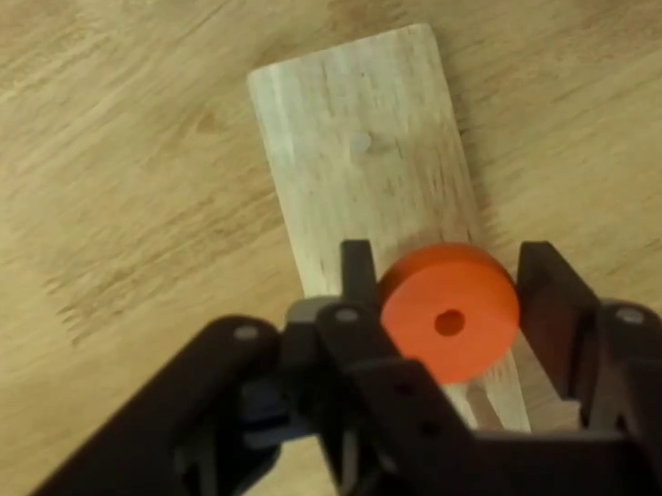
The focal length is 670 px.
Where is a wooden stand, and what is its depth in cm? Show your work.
Pixel: (367, 100)
Edges: (275, 185), (460, 136)
Span in pixels = sqrt((460 - 275)^2 + (185 - 136)^2) = 191 px
True span ≈ 5.0 cm
Depth = focal length * true span / span in pixels = 670 * 5.0 / 191 = 17.5 cm
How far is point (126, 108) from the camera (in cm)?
20.2
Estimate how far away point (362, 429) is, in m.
0.10
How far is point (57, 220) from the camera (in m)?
0.21
